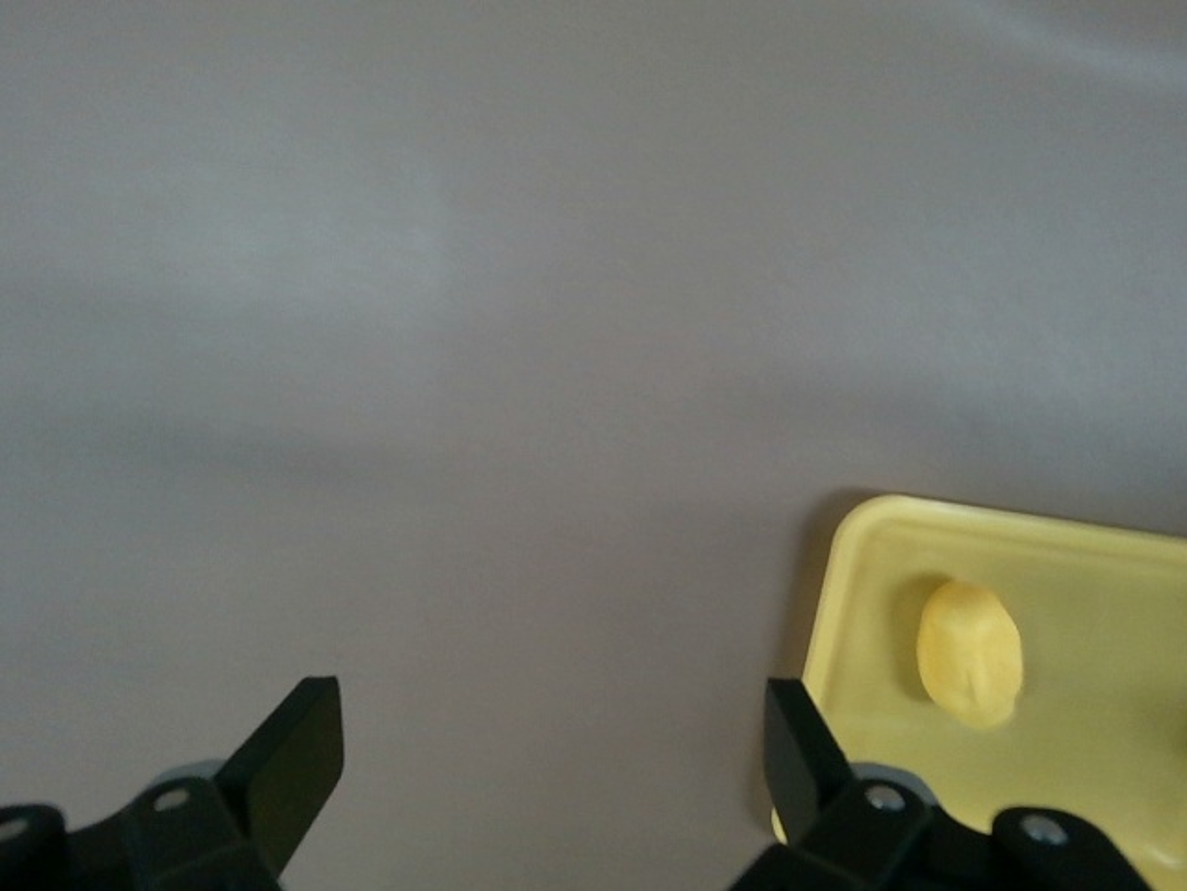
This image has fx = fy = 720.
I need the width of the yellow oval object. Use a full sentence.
A gripper closing on the yellow oval object needs an opening of about 5.9 centimeters.
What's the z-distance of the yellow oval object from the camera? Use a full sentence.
Measured from the camera, the yellow oval object is 42.3 centimeters away.
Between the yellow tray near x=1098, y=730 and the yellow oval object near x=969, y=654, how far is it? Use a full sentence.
The segment joining the yellow oval object near x=969, y=654 and the yellow tray near x=1098, y=730 has a length of 14.3 centimeters.
